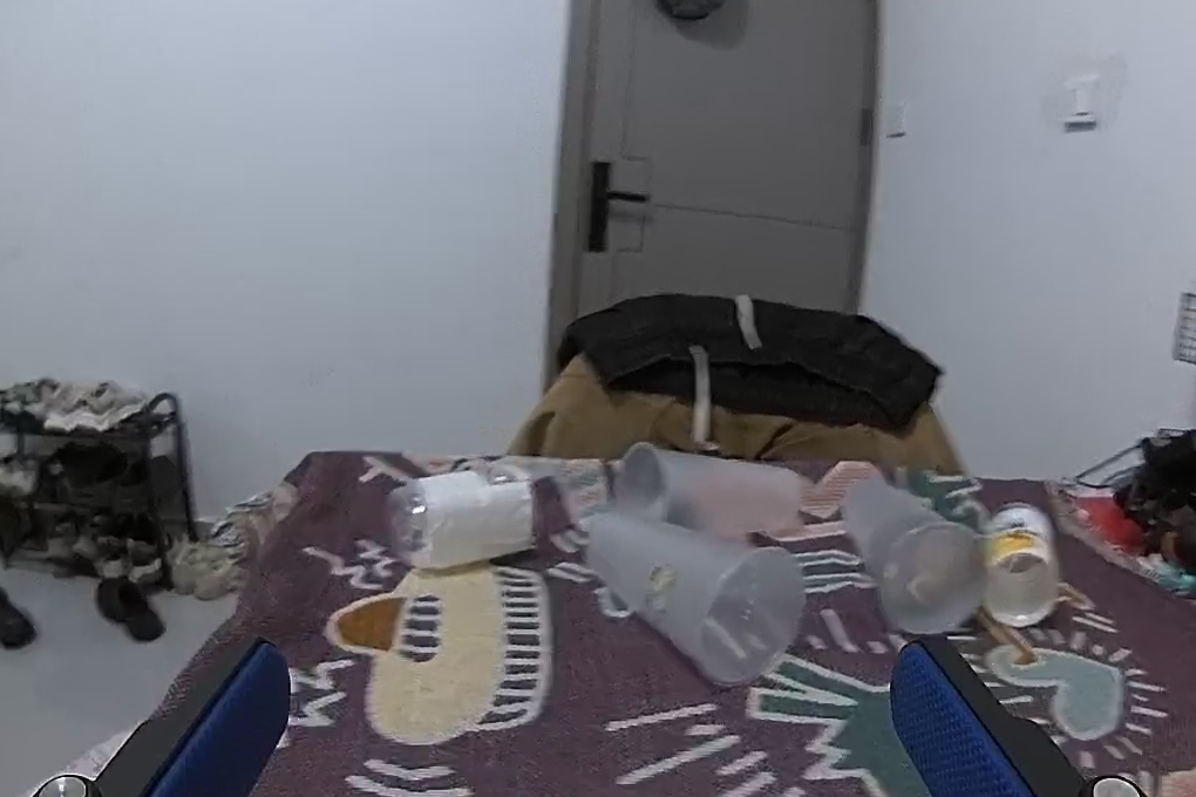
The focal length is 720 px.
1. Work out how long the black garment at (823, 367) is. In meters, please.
around 0.475 meters
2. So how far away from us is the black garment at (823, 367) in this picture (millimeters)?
around 888 millimeters
